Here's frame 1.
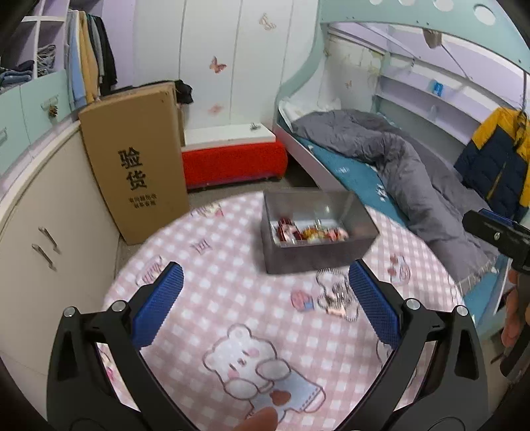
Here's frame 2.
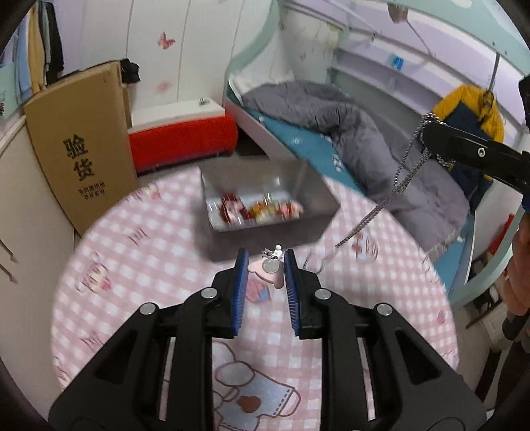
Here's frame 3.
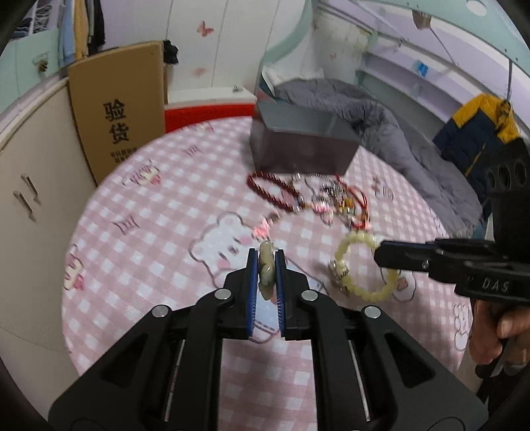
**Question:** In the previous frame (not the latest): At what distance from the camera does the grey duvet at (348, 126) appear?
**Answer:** 102.4 cm.

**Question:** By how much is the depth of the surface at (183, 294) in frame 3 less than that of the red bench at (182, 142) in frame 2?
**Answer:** 107.6 cm.

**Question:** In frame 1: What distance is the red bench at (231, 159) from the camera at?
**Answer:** 135.8 cm.

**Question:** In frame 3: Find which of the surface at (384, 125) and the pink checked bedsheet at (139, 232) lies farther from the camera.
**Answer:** The surface at (384, 125).

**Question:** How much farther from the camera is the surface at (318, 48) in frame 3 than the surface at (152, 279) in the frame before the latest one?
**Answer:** 124.8 cm.

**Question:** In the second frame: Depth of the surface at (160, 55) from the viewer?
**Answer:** 97.4 cm.

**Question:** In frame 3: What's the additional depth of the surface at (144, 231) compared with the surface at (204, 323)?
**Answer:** 11.6 cm.

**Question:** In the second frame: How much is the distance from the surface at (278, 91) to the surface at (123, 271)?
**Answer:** 148.7 cm.

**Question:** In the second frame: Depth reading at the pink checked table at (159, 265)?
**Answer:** 19.9 cm.

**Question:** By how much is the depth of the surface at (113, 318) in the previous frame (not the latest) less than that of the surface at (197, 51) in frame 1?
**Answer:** 93.4 cm.

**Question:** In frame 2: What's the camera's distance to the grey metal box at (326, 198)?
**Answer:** 24.1 cm.

